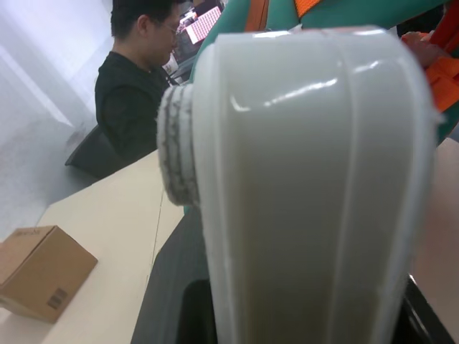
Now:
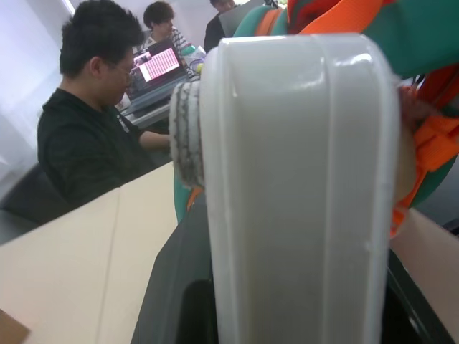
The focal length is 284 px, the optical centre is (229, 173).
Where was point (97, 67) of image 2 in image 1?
[145, 25]
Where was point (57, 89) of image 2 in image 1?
[110, 52]
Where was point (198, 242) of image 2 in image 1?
on the gripper
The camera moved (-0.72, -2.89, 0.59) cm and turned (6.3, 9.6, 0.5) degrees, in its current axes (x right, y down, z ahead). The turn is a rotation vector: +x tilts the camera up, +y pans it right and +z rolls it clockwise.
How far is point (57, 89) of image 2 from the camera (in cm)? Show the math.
In image 1: (110, 52)
Lens distortion: small
Corrected for the turn = (110, 52) rotated by (-6.3, -9.6, -0.5) degrees = (55, 80)
Shift in y = 80 - 89 = -9 px, too small to triangulate
Depth ≈ 82.2 cm
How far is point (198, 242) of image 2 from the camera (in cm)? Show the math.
In image 1: it moves with the camera, so can't triangulate
Depth ≈ 6.5 cm
